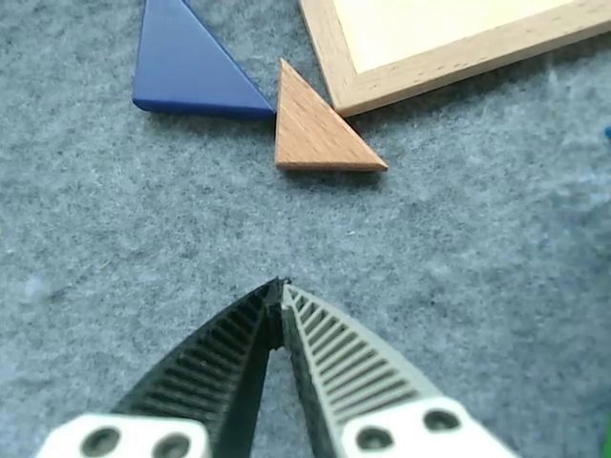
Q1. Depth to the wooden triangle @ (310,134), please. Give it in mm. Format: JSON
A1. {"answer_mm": 130}

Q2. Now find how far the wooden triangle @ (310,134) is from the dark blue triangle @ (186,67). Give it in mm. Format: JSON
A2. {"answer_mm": 46}

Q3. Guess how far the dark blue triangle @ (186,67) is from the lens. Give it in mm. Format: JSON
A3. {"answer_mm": 137}

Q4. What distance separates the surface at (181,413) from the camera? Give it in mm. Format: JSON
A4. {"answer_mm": 81}

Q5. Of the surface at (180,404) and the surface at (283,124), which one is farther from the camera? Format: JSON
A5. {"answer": "surface at (283,124)"}

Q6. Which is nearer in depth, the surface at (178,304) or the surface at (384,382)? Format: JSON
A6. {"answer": "surface at (384,382)"}

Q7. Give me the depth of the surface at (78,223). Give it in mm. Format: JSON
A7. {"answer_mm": 147}

